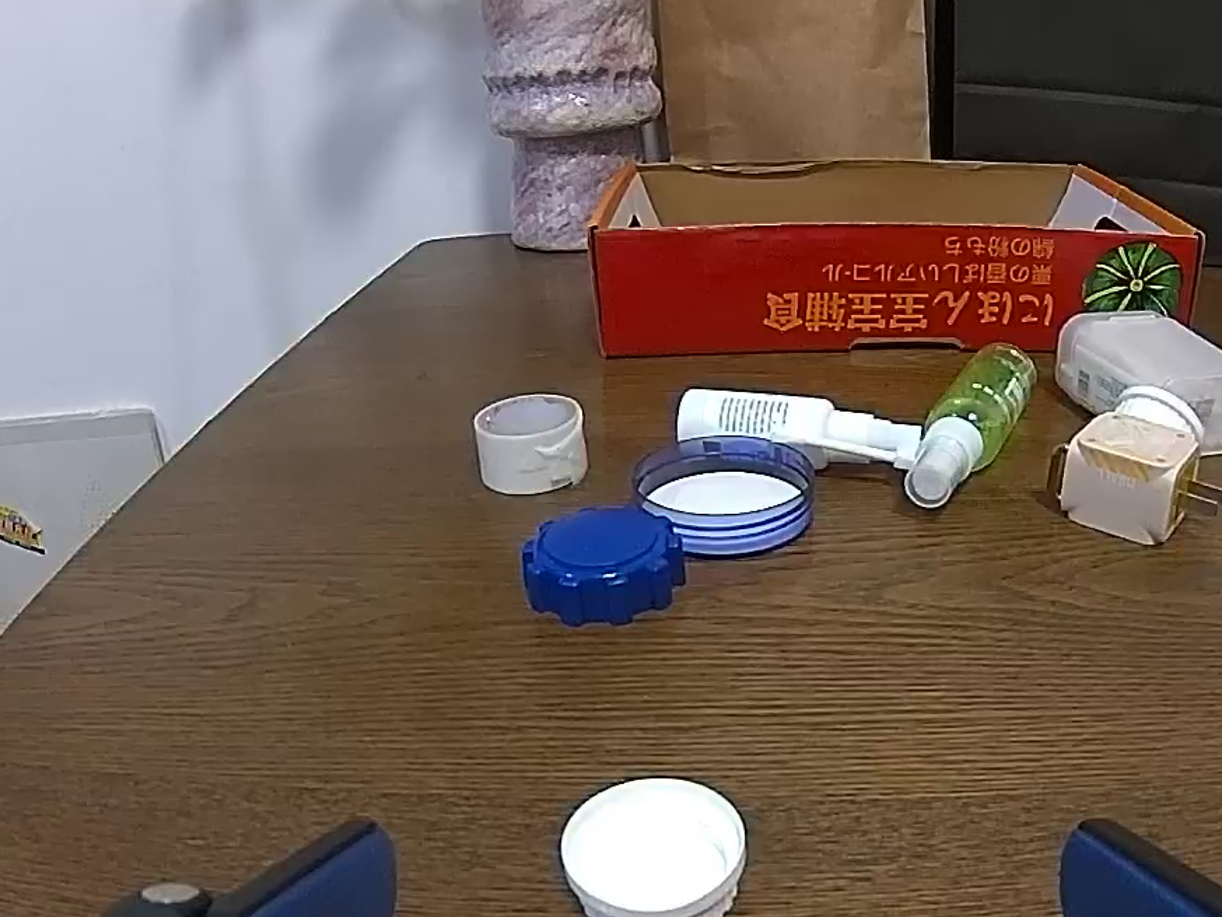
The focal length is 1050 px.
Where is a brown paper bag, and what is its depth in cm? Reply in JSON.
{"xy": [787, 13], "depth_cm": 70.9}
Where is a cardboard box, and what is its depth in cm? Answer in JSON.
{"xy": [809, 254], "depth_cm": 51.2}
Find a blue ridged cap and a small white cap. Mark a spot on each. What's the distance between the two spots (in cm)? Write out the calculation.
Blue ridged cap: at (592, 563), depth: about 33.1 cm
Small white cap: at (654, 853), depth: about 22.5 cm
Gap across the image: about 7.0 cm
Depth gap = 33.1 - 22.5 = 10.6 cm
Distance = sqrt(gap across the image^2 + depth gap^2) = sqrt(7.0^2 + 10.6^2) = 12.7 cm
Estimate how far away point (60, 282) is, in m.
0.899
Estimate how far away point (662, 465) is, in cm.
40.6
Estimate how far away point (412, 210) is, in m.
0.864
